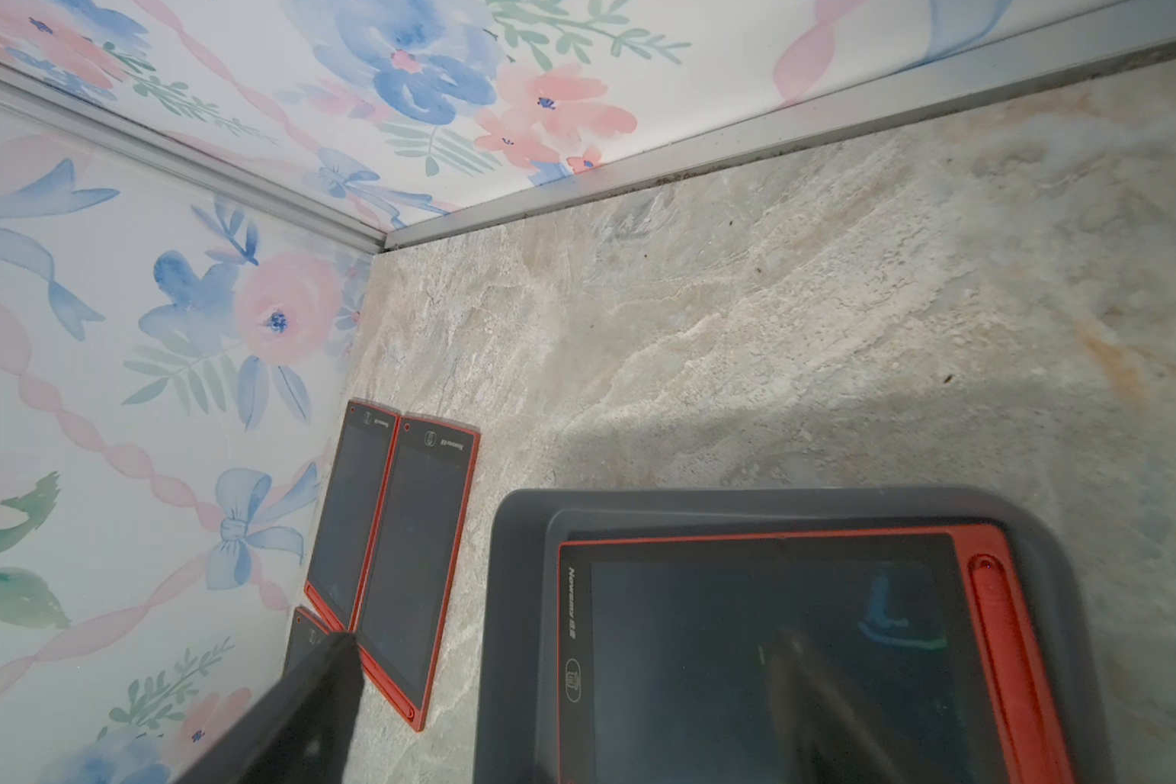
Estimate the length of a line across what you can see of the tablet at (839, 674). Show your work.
Actual span: about 22.6 cm
Opposite edges: (556, 674), (1043, 674)
Apparent span = 1043 - 556 = 487 px
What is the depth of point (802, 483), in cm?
24.2
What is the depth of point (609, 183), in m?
0.388
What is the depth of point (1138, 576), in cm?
16.1
